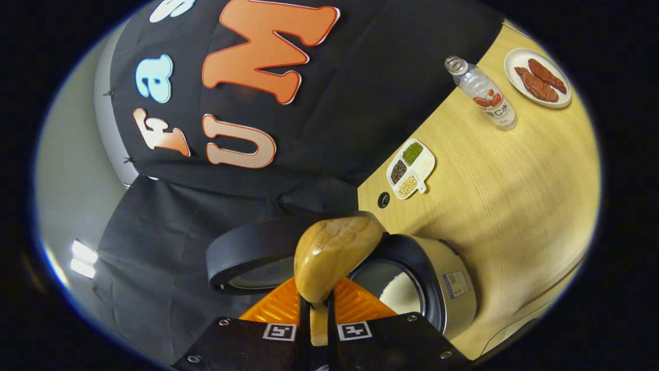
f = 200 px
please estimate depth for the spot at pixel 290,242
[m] 0.143
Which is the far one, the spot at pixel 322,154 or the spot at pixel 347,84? spot at pixel 322,154
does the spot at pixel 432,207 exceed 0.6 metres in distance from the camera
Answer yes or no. No.
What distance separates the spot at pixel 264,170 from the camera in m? 0.674
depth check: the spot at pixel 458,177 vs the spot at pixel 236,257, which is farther spot at pixel 458,177
